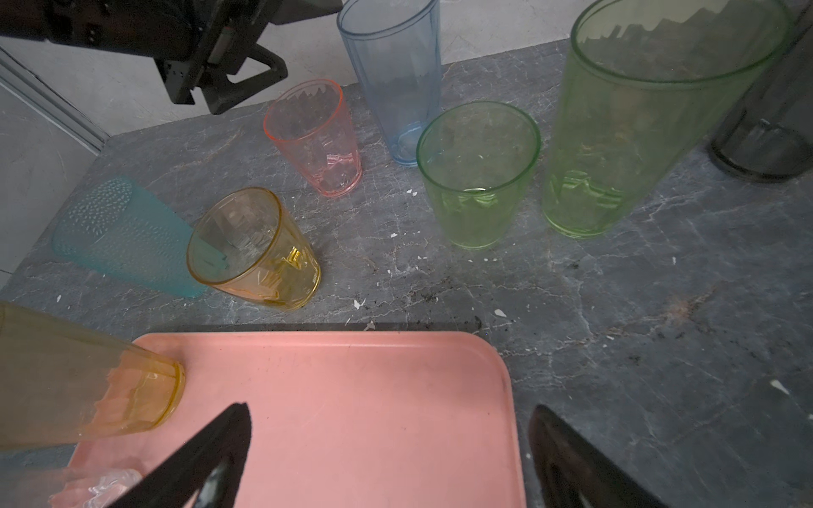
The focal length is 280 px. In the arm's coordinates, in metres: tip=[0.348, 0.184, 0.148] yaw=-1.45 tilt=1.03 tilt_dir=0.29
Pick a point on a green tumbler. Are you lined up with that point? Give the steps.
Green tumbler: at (614, 122)
Going straight down, the gripper lands at: (433, 426)
Gap right in the image ≈ 0.118 m
Gap up in the image ≈ 0.125 m
Image right, in the arm's axes = (cos(yaw), sin(yaw)) = (cos(-1.45), sin(-1.45)) = (0.121, -0.993)
Image up, in the arm's axes = (-sin(yaw), cos(yaw)) = (0.993, 0.121)
Move = gap right × image right + gap up × image up = 0.118 × (0.121, -0.993) + 0.125 × (0.993, 0.121) = (0.138, -0.102) m
Target = tip + move = (0.348, 0.184) + (0.138, -0.102) = (0.486, 0.082) m
Distance to move = √(0.138² + (-0.102)²) = 0.172 m
Lined up (within 0.02 m)? 0.172 ≥ 0.02, so no
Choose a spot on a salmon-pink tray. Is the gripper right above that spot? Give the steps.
Salmon-pink tray: at (385, 422)
Going straight down, the gripper lands at: (433, 426)
Gap right in the image ≈ -0.036 m
Gap up in the image ≈ 0.003 m
Image right, in the arm's axes = (cos(yaw), sin(yaw)) = (cos(-1.45), sin(-1.45)) = (0.121, -0.993)
Image up, in the arm's axes = (-sin(yaw), cos(yaw)) = (0.993, 0.121)
Move = gap right × image right + gap up × image up = -0.036 × (0.121, -0.993) + 0.003 × (0.993, 0.121) = (-0.001, 0.036) m
Target = tip + move = (0.348, 0.184) + (-0.001, 0.036) = (0.347, 0.220) m
Distance to move = √((-0.001)² + 0.036²) = 0.036 m
Lined up (within 0.02 m)? 0.036 ≥ 0.02, so no
